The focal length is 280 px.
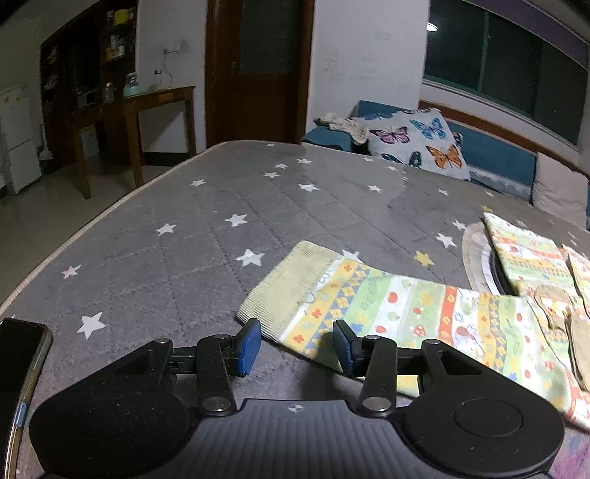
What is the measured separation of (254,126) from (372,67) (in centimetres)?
103.9

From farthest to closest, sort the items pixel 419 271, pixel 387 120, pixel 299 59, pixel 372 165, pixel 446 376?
pixel 299 59 → pixel 387 120 → pixel 372 165 → pixel 419 271 → pixel 446 376

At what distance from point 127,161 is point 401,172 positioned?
2739mm

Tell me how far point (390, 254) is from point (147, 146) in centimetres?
269.9

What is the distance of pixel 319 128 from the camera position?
1.256 m

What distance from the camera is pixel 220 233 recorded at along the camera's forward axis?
10.08 inches

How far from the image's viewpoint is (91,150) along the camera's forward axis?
280.1 cm

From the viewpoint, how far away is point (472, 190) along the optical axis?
17.26 inches

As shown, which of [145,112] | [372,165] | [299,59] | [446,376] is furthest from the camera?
[145,112]

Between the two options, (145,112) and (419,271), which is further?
(145,112)

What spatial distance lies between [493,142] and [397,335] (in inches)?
76.14

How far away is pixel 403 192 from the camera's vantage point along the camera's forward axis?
373mm

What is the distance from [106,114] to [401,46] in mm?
2021

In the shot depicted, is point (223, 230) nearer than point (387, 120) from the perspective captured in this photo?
Yes

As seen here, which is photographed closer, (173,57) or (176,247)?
(176,247)

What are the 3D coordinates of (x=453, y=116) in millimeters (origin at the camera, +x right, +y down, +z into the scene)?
(1213, -1107, 1666)

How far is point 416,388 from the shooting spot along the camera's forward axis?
13.6 cm

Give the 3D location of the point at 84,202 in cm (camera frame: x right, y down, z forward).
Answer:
(-168.4, -44.9, 165.9)

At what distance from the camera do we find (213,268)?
21.5 cm

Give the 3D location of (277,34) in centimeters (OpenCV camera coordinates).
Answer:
(-15.4, -174.8, 160.1)

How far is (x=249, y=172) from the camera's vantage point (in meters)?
0.387

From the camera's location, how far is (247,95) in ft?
6.224

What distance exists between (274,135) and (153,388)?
2.220 m
